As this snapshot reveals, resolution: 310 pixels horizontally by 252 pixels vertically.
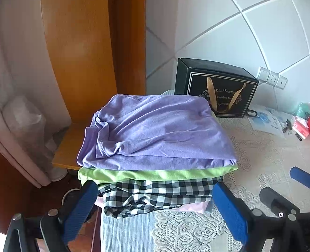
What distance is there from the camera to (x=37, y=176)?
2.819ft

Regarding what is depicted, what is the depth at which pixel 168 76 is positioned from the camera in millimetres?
709

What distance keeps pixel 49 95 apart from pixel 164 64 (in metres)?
0.744

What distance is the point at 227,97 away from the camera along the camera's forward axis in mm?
442

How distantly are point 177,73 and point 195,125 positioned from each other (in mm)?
292

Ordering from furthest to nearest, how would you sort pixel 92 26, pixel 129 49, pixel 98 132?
pixel 129 49, pixel 92 26, pixel 98 132

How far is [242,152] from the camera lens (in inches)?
15.58

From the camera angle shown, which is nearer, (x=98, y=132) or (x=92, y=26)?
(x=98, y=132)

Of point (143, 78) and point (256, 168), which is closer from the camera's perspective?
point (256, 168)

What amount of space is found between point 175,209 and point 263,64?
82.8cm

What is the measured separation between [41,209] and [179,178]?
1387 millimetres

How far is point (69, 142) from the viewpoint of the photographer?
0.659 metres

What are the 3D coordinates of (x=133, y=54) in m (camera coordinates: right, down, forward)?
(-0.086, -0.294, 0.536)

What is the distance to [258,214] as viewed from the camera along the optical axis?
2.26 inches

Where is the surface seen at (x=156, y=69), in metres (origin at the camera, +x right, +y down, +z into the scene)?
(0.008, -0.283, 0.685)

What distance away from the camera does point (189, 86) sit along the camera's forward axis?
0.415 metres

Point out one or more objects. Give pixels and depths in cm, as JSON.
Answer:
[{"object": "wooden cabinet", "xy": [78, 52], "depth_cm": 46.8}, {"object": "purple garment", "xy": [154, 130], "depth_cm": 23.9}]

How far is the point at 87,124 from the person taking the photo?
0.738m
